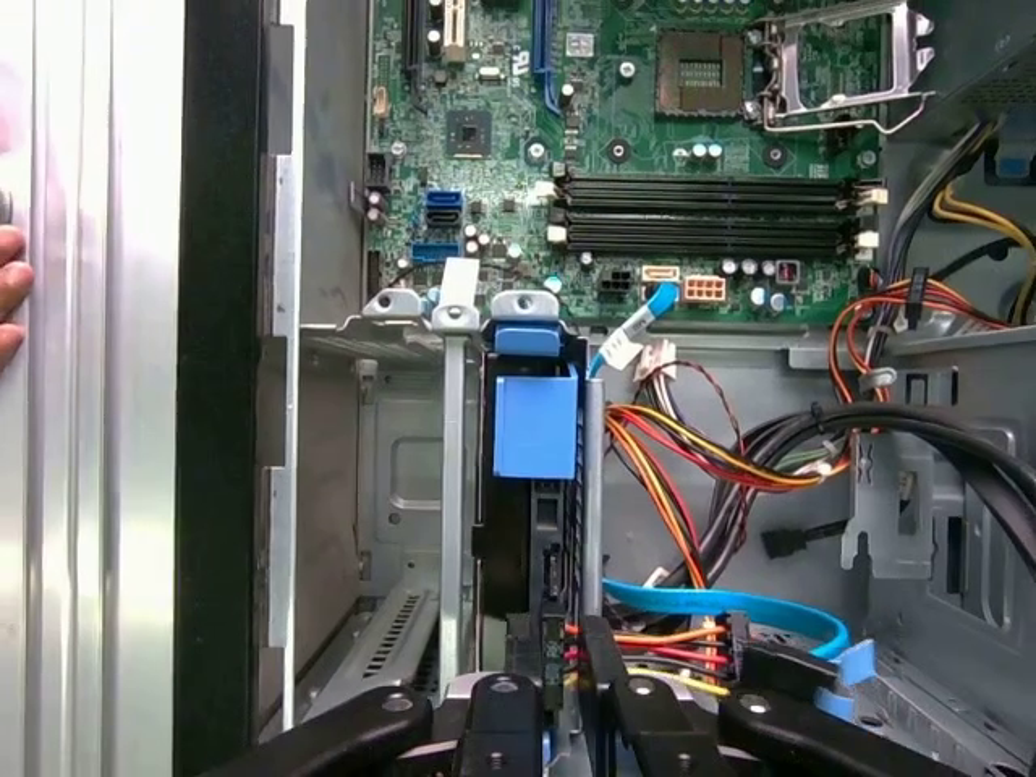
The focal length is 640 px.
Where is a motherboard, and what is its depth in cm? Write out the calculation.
Pixel: (577, 144)
Edge pixels: (368, 162), (879, 162)
Span in the image = 879 - 368 = 511 px
True span ~ 24.2 cm
Depth = focal length * true span / span in the image = 640 * 24.2 / 511 = 30.3 cm
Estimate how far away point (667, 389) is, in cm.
29.7
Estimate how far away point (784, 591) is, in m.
0.321
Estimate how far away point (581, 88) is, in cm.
30.3
